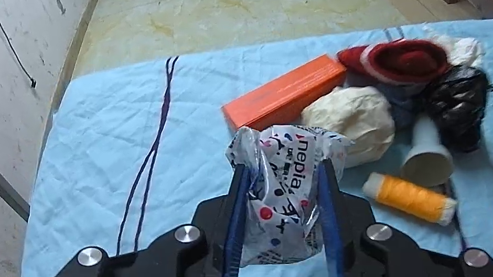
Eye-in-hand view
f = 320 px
- Would cropping away the right half of the photo leave the orange tube in it?
= no
- If the orange tube were shoved to the right across the picture, would it head toward the edge or the middle?
= the edge
